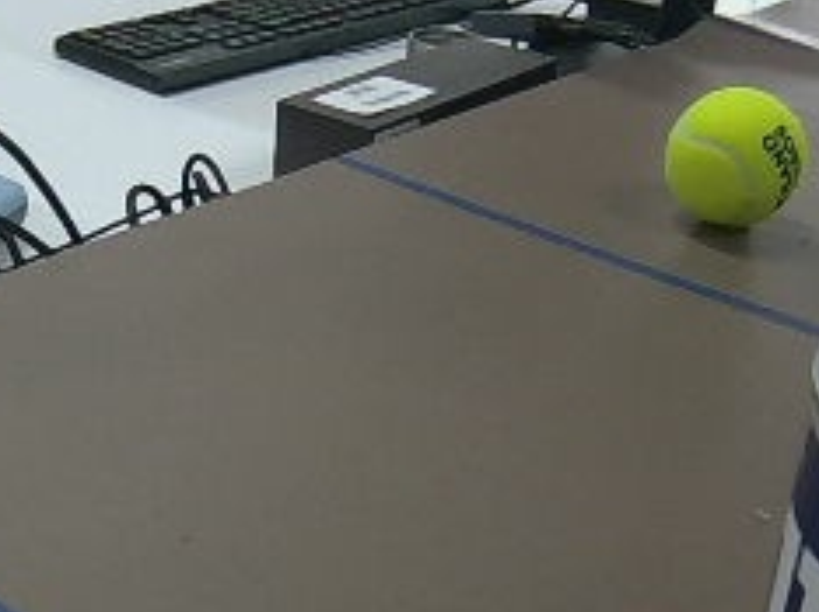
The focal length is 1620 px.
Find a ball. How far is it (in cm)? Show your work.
Pixel: (733, 145)
Edges: (666, 157), (806, 157)
Span in pixels = 806 − 666 = 140 px
True span ≈ 6.6 cm
Depth = focal length × true span / span in pixels = 1620 × 6.6 / 140 = 76.4 cm
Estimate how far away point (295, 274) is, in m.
0.751
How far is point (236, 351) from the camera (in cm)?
67.8
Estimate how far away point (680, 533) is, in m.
0.571
